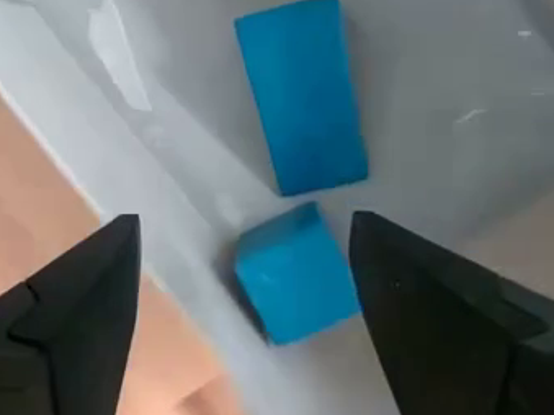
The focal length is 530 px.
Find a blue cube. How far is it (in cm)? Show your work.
Location: (294, 280)
Edges: (266, 221), (319, 331)
Size in pixels = √((319 - 266)² + (331 - 221)²) = 122 px
True size ≈ 3.9 cm
Distance from the camera = focal length × true size / size in pixels = 530 × 3.9 / 122 = 16.9 cm
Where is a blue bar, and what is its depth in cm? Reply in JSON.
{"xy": [303, 93], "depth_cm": 15.8}
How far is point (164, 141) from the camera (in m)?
0.19
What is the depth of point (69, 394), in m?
0.07
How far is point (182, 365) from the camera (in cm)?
20.2
